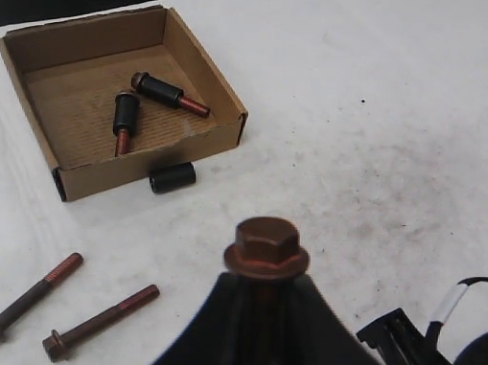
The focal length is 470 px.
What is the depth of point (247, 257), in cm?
10.9
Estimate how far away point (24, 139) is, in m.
0.379
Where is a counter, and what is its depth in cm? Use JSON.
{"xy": [412, 114], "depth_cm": 47.3}
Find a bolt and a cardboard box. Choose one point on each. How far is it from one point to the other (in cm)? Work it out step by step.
Bolt: pixel (266, 248), depth ≈ 10.7 cm
Cardboard box: pixel (134, 162), depth ≈ 35.2 cm
Gap in the image plane ≈ 9.9 cm
Depth gap = 35.2 - 10.7 = 24.5 cm
Distance = sqrt(gap in the image plane^2 + depth gap^2) = sqrt(9.9^2 + 24.5^2) = 26.4 cm
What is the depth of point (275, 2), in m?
0.555
